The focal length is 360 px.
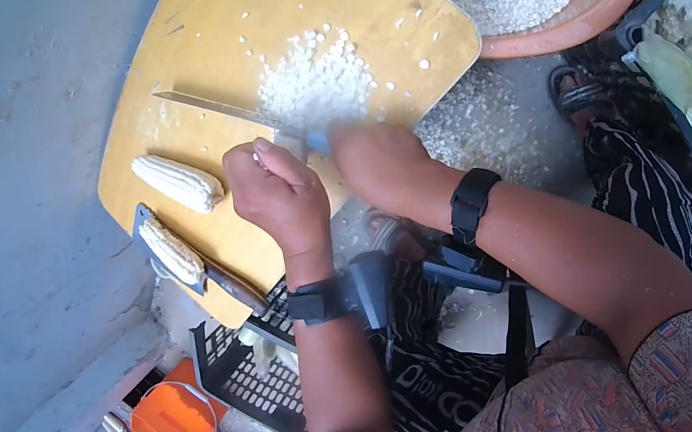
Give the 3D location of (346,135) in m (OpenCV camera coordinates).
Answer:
(0.000, -0.074, 0.319)

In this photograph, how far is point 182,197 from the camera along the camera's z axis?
0.435 m

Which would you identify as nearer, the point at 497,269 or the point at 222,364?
the point at 497,269

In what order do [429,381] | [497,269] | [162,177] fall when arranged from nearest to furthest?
[497,269] < [429,381] < [162,177]

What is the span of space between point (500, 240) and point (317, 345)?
0.595 feet

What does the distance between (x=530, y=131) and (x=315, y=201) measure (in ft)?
1.565

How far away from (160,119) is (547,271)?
514mm

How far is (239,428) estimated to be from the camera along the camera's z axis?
4.375 feet

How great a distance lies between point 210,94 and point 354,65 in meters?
0.196

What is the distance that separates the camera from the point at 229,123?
43.5cm

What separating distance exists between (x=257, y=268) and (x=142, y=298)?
0.816 m

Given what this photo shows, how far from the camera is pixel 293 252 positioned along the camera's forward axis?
1.031 ft

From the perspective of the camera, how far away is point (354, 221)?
766 mm

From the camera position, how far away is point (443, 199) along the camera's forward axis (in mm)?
260

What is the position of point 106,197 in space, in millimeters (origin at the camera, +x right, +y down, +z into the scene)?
(-456, -50, 565)

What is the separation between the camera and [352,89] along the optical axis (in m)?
0.359

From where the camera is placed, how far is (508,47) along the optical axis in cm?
38.0

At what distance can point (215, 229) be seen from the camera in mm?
508

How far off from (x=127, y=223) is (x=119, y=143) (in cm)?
15.3

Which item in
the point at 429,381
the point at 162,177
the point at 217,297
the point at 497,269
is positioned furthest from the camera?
the point at 217,297

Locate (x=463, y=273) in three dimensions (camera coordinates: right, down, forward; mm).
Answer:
(92, 44, 266)

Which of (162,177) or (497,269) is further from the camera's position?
(162,177)

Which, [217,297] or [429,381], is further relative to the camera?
[217,297]
